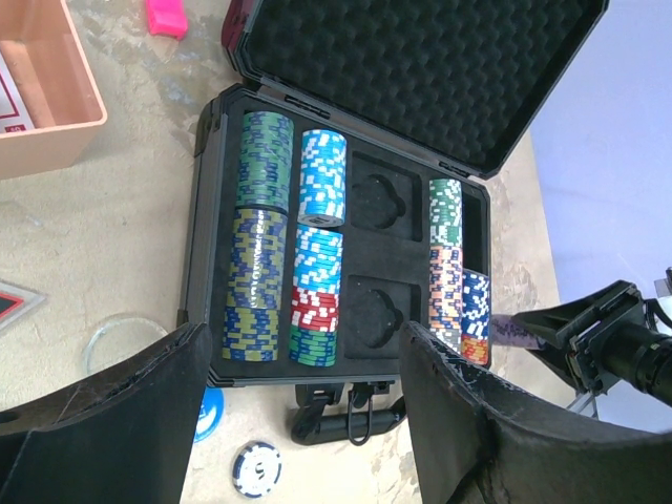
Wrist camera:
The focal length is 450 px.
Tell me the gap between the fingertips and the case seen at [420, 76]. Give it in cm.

33.6 cm

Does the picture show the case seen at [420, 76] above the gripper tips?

yes

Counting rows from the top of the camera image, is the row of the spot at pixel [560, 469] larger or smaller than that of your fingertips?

larger

